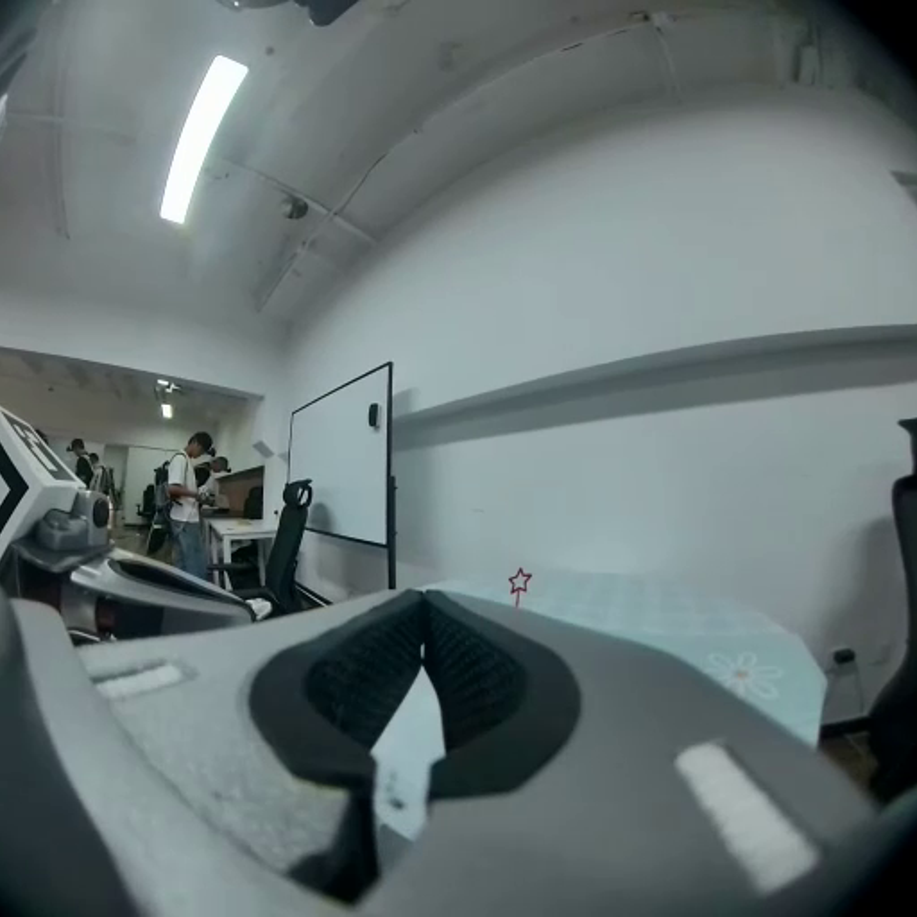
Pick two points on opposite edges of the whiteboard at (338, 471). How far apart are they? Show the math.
Actual size ≈ 87.5 cm
Endpoints: (338, 535), (340, 387)
Apparent size = √((340 - 338)² + (535 - 387)²) = 148 px
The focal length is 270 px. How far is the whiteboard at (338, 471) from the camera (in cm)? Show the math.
Distance from the camera = focal length × actual size / apparent size = 270 × 87.5 / 148 = 159.6 cm
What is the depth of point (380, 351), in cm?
162.3
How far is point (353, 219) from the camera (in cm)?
168.5
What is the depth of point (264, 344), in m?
2.785
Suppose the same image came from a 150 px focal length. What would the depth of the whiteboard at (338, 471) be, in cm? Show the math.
Distance from the camera = focal length × actual size / apparent size = 150 × 87.5 / 148 = 88.7 cm
